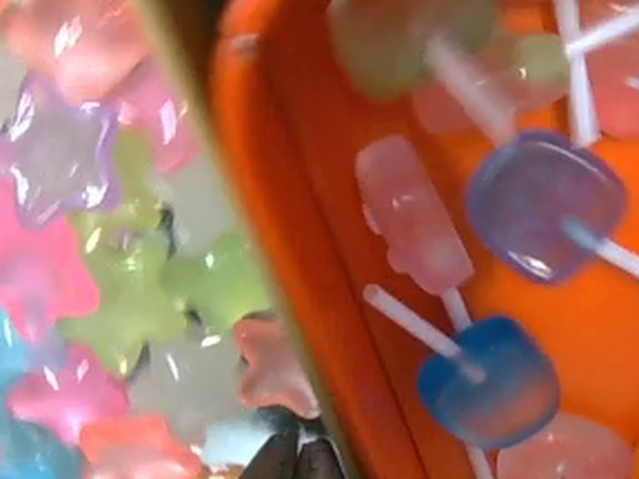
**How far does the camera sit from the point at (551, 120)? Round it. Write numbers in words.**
Thirteen centimetres

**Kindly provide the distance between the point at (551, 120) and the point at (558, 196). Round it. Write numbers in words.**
One centimetre

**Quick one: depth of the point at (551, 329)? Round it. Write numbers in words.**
Fourteen centimetres

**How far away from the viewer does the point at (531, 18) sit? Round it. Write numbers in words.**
Twelve centimetres

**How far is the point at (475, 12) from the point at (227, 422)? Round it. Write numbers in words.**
Eight centimetres

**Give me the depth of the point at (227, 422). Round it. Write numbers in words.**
Fifteen centimetres

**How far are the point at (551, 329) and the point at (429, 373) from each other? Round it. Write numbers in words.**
Two centimetres

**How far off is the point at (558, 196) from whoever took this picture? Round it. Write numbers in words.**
Thirteen centimetres

